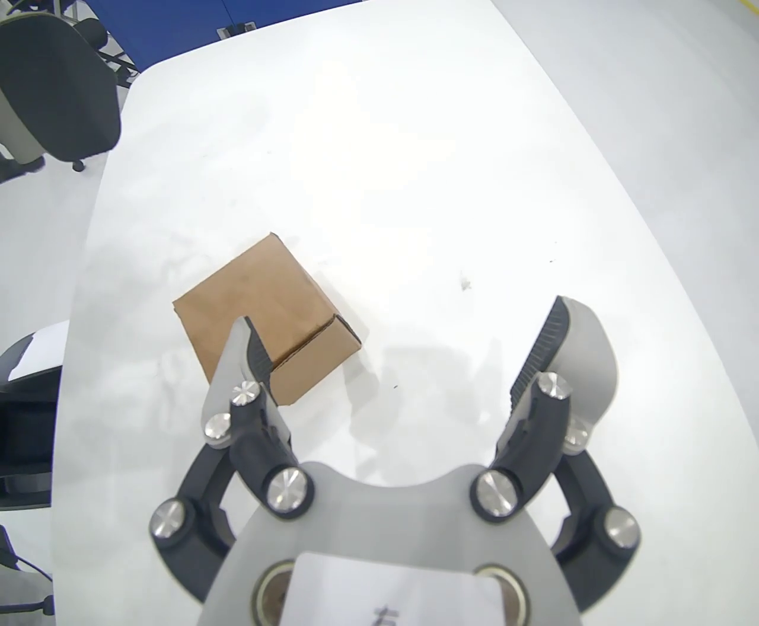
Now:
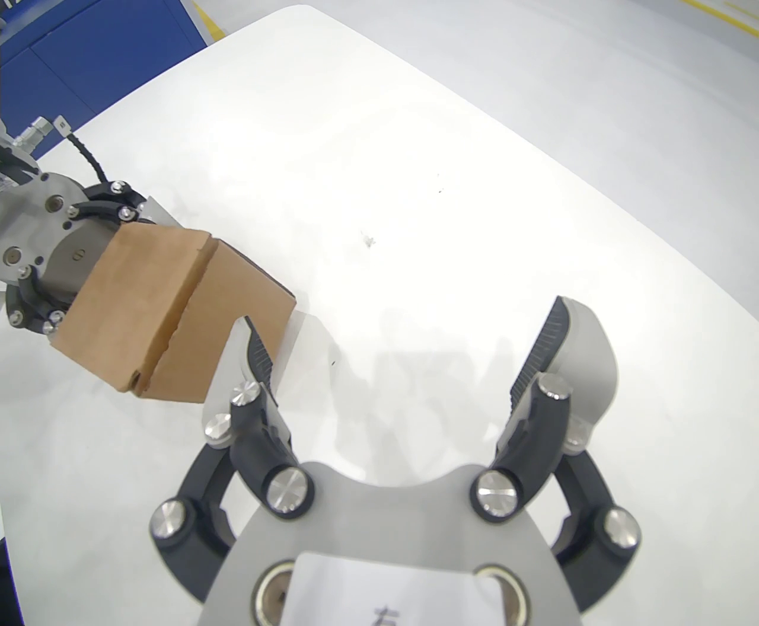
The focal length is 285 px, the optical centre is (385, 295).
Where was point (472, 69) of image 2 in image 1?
[611, 92]
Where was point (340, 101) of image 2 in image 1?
[483, 118]
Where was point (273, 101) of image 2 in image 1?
[415, 91]
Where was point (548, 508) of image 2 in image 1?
hidden
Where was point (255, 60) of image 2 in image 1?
[410, 36]
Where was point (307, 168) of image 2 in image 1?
[429, 182]
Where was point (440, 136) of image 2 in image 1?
[573, 200]
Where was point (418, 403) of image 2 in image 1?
[458, 456]
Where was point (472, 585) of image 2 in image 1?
on the gripper
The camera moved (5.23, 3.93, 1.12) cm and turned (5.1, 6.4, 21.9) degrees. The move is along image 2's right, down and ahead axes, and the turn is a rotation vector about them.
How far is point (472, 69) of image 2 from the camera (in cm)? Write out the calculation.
In image 1: (611, 92)
Lens distortion: too large to triangulate
Depth ≈ 142.0 cm
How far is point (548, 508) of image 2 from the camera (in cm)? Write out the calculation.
In image 1: hidden, so can't triangulate
Depth ≈ 15.6 cm
